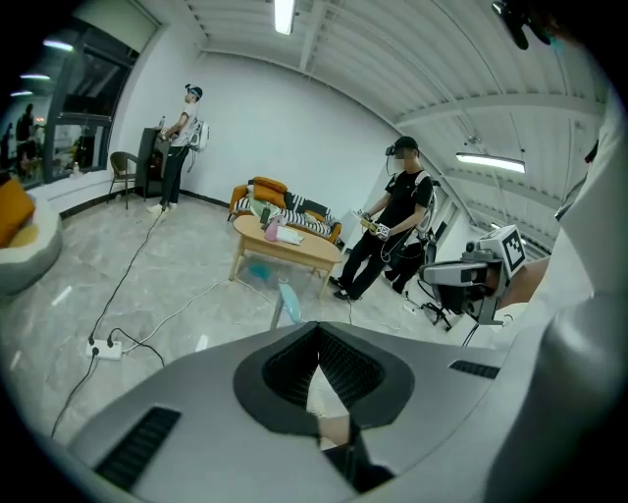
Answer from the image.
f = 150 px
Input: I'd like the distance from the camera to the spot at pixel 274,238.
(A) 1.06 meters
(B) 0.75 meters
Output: A
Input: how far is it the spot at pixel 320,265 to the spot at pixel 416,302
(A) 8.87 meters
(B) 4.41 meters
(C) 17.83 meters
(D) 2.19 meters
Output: D
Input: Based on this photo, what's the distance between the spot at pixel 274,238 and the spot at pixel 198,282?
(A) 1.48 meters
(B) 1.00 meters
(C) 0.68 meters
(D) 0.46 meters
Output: C
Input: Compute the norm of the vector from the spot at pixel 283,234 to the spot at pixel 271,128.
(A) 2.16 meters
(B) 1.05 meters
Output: A
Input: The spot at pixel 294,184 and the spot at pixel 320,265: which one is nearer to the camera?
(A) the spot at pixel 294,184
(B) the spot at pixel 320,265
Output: B
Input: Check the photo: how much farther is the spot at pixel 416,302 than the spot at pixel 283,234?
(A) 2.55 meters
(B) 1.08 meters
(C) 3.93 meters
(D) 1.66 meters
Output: B
